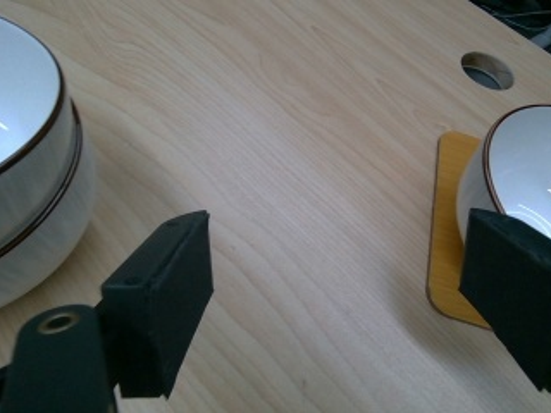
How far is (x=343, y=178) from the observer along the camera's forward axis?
23.4cm

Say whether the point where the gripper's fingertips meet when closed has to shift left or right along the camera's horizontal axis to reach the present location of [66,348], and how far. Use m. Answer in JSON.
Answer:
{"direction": "left", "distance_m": 0.049}

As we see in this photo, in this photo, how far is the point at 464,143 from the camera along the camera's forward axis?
0.26 meters

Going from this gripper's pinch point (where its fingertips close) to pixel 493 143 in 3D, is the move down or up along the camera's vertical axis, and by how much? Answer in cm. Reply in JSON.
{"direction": "up", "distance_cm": 3.8}

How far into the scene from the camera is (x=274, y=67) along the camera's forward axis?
0.28 metres

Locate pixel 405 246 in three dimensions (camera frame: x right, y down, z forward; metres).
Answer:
(0.076, 0.024, 0.213)

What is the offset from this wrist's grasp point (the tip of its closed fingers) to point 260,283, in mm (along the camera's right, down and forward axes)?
(-25, 33, 82)

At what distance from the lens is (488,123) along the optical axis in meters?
0.28

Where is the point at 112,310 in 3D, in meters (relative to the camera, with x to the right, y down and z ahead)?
(-0.028, 0.018, 0.068)

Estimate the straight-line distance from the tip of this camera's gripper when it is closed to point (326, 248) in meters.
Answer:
0.10

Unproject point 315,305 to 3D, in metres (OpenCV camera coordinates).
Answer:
(0.021, 0.051, 0.190)

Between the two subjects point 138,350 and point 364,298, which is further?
point 364,298

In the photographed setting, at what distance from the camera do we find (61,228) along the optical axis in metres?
0.15

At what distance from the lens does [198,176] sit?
223mm

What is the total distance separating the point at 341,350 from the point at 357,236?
0.211ft

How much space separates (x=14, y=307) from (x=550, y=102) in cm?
39.4

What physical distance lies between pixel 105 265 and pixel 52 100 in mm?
87

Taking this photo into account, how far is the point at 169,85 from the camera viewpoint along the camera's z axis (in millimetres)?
258

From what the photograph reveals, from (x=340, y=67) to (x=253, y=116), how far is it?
3.48 inches

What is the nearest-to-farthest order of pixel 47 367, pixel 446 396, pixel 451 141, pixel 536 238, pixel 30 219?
pixel 47 367 → pixel 536 238 → pixel 30 219 → pixel 446 396 → pixel 451 141

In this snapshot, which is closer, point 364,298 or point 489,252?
point 489,252

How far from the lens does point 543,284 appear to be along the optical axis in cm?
6.7

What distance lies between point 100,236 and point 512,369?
22.2 cm

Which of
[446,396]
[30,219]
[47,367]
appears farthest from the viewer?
[446,396]

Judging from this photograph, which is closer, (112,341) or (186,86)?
(112,341)

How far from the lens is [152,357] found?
2.72 inches

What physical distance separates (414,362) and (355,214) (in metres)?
0.09
